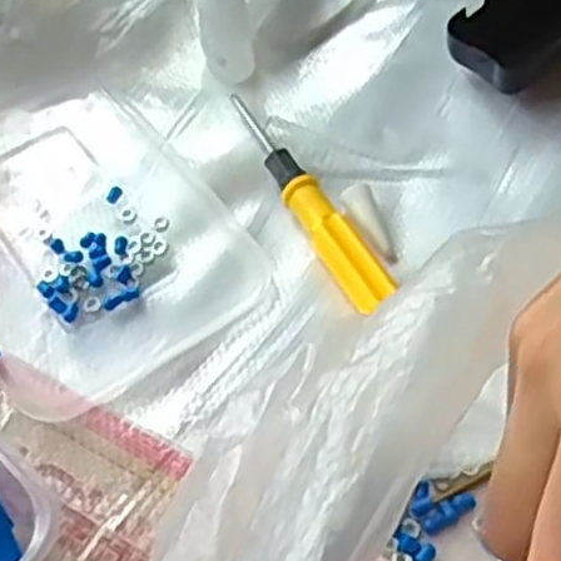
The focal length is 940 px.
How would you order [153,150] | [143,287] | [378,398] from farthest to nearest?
[153,150]
[143,287]
[378,398]

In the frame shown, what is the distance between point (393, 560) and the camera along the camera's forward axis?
12.94 inches

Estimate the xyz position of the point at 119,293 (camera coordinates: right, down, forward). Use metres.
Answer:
(-0.066, 0.005, 0.391)

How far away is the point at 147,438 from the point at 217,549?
112 millimetres

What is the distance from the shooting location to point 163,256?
0.40m

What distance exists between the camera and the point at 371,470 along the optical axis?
0.24 meters

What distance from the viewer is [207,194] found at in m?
0.42

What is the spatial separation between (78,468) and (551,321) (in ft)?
0.62

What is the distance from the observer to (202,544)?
0.843 ft

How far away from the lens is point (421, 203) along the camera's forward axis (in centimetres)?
41.9

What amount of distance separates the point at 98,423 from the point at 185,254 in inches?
3.23

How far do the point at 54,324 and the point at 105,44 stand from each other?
0.15 m

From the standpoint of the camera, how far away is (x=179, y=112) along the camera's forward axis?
17.76 inches

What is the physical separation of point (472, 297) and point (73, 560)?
17.2cm

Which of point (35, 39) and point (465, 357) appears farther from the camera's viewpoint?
point (35, 39)

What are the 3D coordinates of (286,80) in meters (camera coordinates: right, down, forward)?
(0.003, -0.101, 0.469)

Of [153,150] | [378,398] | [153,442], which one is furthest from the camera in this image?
[153,150]

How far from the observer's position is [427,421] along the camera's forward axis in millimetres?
251

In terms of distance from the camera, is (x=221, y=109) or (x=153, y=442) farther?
(x=221, y=109)

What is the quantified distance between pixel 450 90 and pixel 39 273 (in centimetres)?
21.6

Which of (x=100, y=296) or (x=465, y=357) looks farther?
(x=100, y=296)

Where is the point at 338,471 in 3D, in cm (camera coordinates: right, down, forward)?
(1.4, 4.7, 23.5)

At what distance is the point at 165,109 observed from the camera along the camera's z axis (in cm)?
45.5
